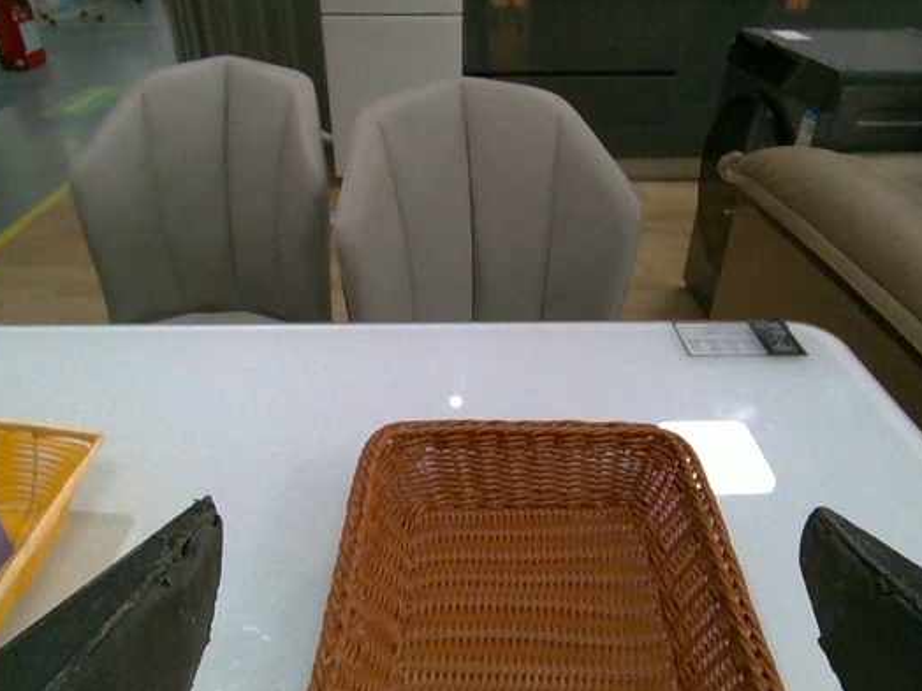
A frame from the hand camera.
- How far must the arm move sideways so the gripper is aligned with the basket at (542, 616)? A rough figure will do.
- 5 centimeters to the right.
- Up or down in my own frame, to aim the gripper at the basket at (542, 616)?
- Down.
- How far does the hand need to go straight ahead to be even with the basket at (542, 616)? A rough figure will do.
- 25 centimeters.
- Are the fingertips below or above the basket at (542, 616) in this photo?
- Above.
